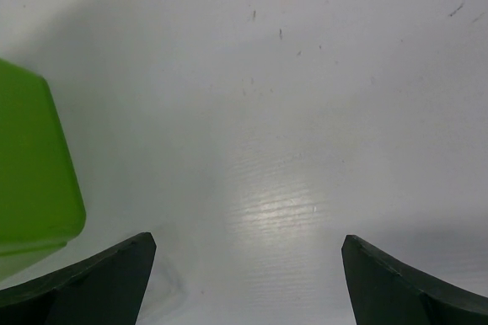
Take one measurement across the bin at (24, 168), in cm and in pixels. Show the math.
Actual span ≈ 23.6 cm
Opposite edges: (34, 72), (34, 263)
Span in pixels = 263 − 72 = 191 px
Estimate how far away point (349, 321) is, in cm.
28.5
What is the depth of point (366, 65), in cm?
28.8
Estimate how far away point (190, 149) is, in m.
0.347
